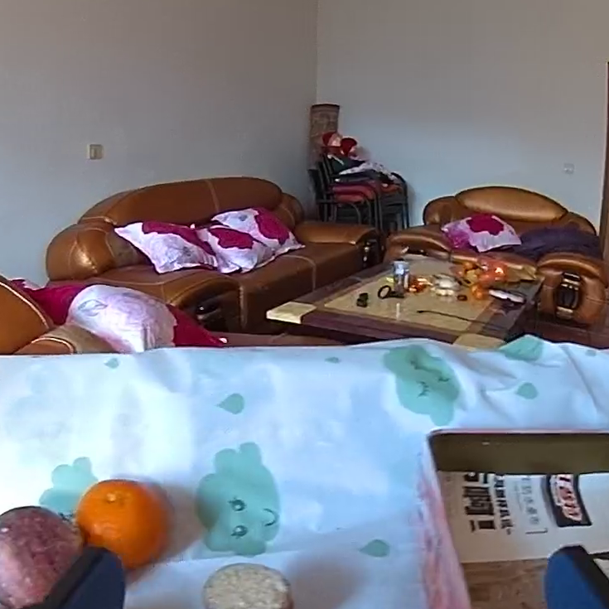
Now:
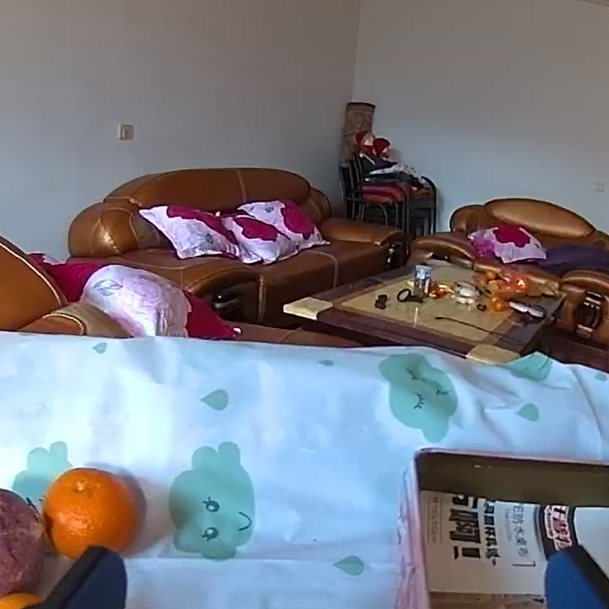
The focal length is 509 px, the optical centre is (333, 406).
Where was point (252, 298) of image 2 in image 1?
[234, 307]
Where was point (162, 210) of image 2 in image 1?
[137, 227]
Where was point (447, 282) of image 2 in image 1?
[425, 275]
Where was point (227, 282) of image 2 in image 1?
[208, 294]
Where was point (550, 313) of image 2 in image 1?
[530, 298]
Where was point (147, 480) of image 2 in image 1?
[173, 486]
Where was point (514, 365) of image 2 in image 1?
[507, 349]
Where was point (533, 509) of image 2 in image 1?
[540, 480]
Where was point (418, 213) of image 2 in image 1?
[390, 209]
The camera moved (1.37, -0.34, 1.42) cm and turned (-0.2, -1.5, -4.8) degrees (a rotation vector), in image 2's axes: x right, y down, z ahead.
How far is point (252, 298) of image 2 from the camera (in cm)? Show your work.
In image 1: (234, 307)
Lens distortion: small
With the camera's turn undone = (234, 307) rotated by (0.2, 1.5, 4.8) degrees = (256, 298)
Parallax in x = 256 - 252 = 4 px, too small to triangulate
Estimated depth ~ 224.3 cm
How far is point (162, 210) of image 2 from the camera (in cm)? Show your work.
In image 1: (137, 227)
Lens distortion: too large to triangulate
Estimated depth ~ 226.6 cm
